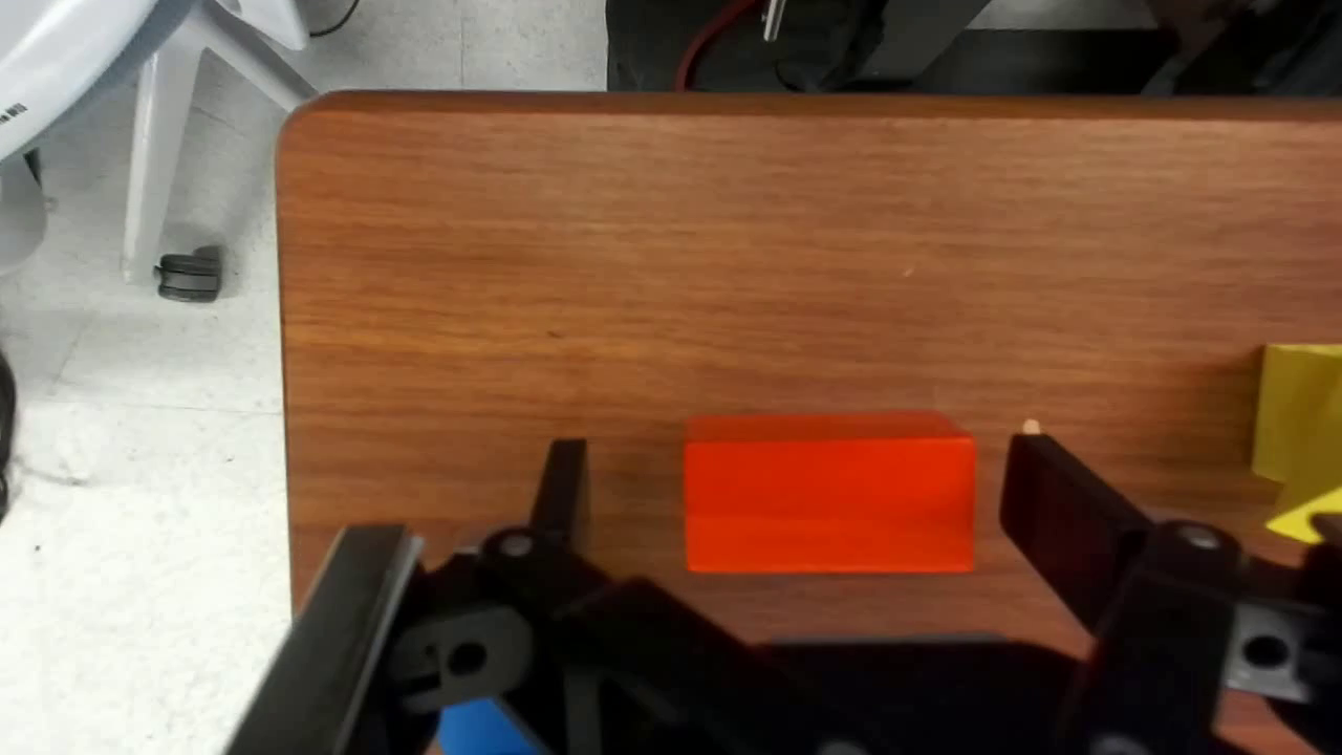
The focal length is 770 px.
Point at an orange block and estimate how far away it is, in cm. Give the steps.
Pixel: (828, 507)
Edge pixels: (684, 492), (975, 492)
Size in the image = 975 - 684 = 291 px
Actual size ≈ 5.8 cm
Distance = focal length · actual size / size in the image = 770 · 5.8 / 291 = 15.3 cm
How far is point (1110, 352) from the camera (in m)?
0.18
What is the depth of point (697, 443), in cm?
16.0
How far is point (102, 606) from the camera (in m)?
1.04
